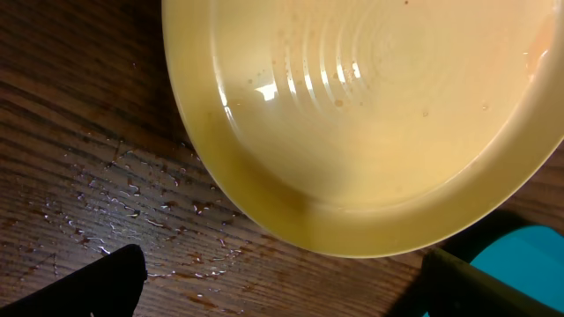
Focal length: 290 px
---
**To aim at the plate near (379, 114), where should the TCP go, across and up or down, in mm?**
right by 47 mm, then up by 31 mm

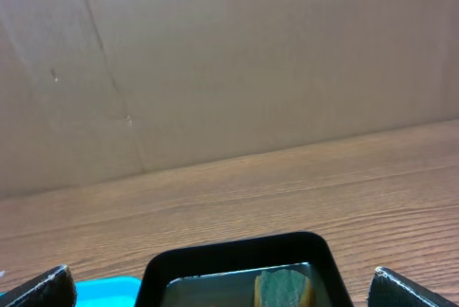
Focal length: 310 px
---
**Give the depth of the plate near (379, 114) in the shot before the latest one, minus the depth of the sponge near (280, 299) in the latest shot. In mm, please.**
-129 mm

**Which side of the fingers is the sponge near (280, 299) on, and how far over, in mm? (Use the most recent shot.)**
right by 51 mm

